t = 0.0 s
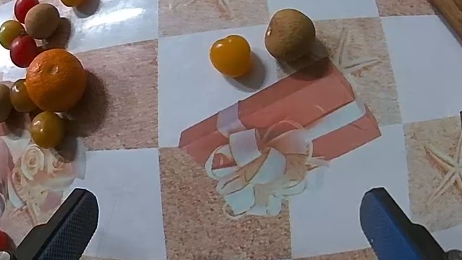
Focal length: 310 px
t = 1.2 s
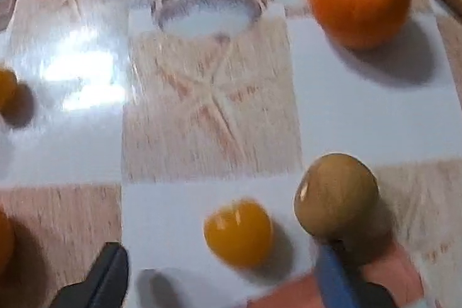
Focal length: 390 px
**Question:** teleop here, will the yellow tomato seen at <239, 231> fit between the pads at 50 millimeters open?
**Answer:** yes

